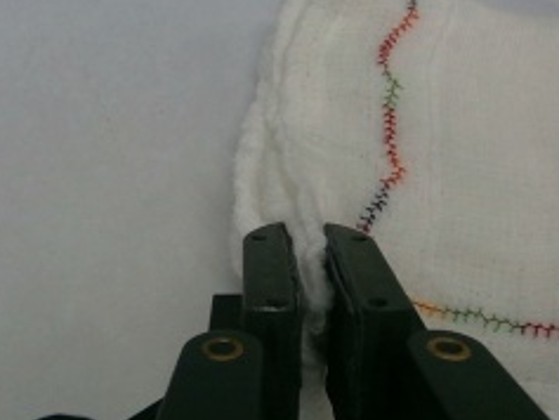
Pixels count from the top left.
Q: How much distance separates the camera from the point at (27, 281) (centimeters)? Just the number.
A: 12.6
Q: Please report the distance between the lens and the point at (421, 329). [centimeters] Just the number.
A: 7.3
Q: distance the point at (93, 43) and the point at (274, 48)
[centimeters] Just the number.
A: 6.3
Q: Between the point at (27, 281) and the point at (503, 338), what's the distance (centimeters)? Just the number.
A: 11.0
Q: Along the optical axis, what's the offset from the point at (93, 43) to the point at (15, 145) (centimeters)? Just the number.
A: -2.2
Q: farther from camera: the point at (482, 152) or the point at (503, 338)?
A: point at (482, 152)
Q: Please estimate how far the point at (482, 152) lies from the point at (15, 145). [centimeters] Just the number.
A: 12.7
